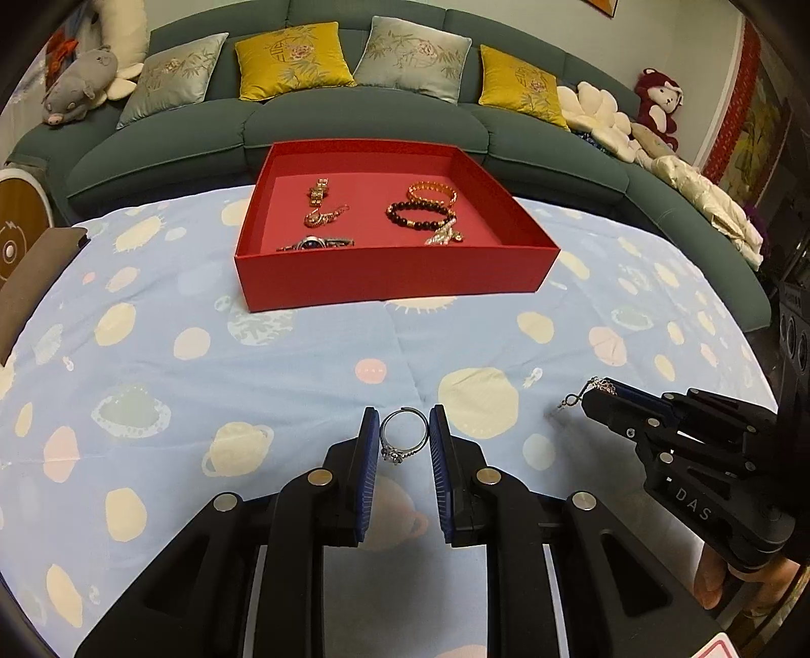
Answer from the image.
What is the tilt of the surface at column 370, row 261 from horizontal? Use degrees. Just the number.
88
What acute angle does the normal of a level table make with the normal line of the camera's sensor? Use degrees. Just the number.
40
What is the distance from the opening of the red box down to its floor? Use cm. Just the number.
4.7
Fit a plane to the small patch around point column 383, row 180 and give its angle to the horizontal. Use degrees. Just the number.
4
